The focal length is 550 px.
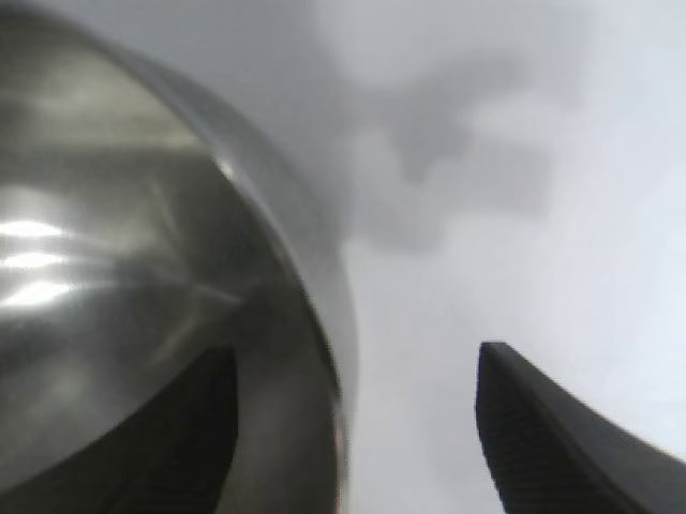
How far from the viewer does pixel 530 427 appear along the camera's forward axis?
92mm

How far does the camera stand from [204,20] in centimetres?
20.9

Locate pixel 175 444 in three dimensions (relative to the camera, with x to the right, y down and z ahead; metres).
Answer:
(-0.026, 0.030, 0.084)

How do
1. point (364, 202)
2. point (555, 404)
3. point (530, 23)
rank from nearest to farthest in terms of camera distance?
point (555, 404) → point (530, 23) → point (364, 202)

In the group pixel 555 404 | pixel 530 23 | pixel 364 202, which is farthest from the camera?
pixel 364 202

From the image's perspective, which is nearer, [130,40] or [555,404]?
[555,404]

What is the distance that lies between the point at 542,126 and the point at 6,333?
221 mm

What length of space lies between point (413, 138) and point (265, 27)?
6.8 cm

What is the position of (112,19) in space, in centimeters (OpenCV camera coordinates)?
(-9.3, -9.0, 22.0)

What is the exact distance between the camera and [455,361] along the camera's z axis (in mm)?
217

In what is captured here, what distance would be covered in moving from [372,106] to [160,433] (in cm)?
14.4

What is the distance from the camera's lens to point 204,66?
213 millimetres

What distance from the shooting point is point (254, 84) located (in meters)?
0.21

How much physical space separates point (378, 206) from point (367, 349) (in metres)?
0.06

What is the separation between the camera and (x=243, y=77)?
0.21 m

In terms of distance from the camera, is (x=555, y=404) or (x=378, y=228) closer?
(x=555, y=404)

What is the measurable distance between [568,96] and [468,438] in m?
0.14

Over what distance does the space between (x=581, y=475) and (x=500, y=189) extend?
133 millimetres

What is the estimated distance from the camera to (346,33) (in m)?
0.19

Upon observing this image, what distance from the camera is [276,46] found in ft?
0.67

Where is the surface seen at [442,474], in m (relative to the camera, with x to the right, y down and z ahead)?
(0.040, 0.097, 0.232)

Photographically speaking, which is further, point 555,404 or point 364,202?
point 364,202

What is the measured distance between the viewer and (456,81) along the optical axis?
18.7 cm
